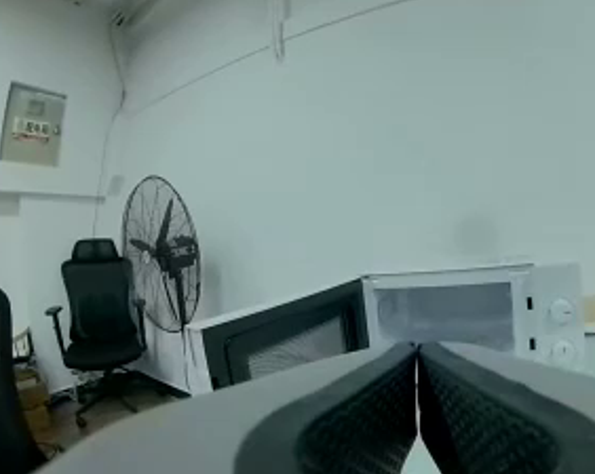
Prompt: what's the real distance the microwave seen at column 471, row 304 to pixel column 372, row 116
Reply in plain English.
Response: They're about 90.7 centimeters apart.

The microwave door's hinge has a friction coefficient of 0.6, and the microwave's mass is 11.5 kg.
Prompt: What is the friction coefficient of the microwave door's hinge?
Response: The hinge's friction coefficient is 0.6.

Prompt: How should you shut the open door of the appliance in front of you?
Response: Push it gently until it latches.

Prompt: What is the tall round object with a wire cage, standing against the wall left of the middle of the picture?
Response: It is a large black fan.

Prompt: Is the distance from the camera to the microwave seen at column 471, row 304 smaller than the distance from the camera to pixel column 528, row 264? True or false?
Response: False.

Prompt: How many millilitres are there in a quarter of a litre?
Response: 250 millilitres

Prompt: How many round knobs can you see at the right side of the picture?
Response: There are two round knobs.

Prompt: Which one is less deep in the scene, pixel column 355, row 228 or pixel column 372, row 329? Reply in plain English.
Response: That's pixel column 372, row 329.

